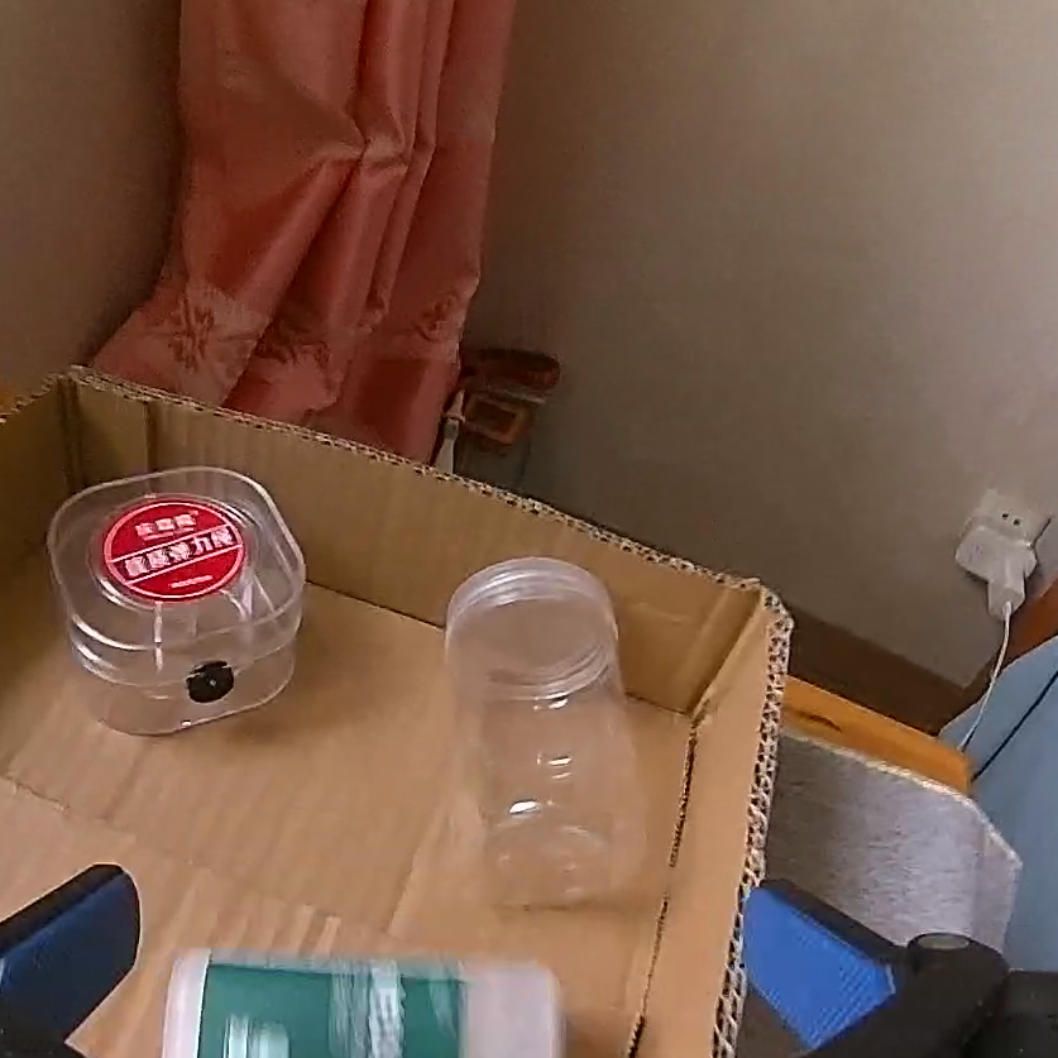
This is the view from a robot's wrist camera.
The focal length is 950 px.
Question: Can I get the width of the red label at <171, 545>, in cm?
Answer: 4.3 cm

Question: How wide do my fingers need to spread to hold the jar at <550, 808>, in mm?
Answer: 53 mm

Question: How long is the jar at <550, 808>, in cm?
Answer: 9.9 cm

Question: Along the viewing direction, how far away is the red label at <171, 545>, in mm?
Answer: 268 mm

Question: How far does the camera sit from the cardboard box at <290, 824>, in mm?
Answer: 263 mm

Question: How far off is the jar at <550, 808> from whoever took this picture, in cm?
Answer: 27.9 cm

